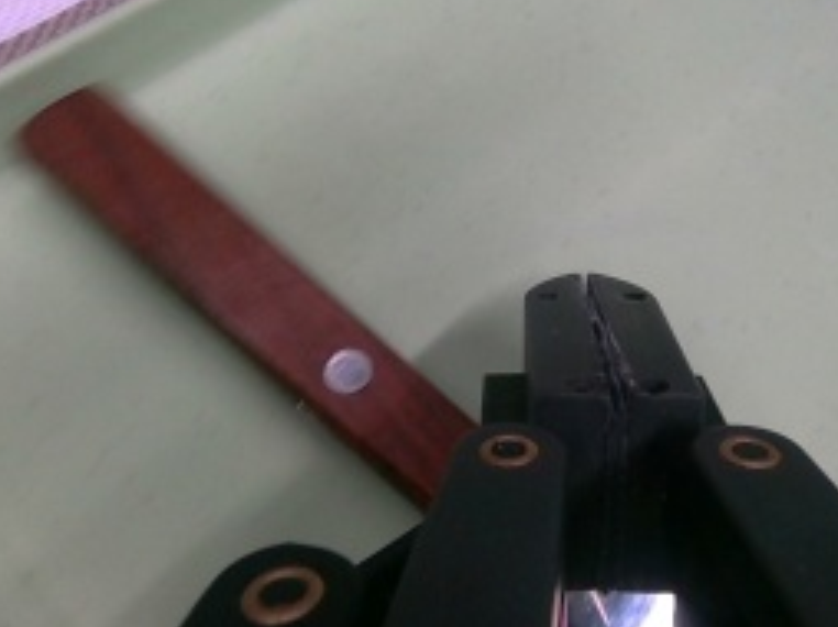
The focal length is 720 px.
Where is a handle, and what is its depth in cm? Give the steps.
Location: (255, 292)
Opposite edges: (219, 324), (282, 253)
Size in the image = √((282 − 219)² + (324 − 253)²) = 95 px
Physical size ≈ 1.4 cm
Depth = focal length × physical size ÷ size in the image = 720 × 1.4 ÷ 95 = 10.6 cm
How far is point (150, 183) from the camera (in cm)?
11.1
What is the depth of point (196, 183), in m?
0.113
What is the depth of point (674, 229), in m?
0.125
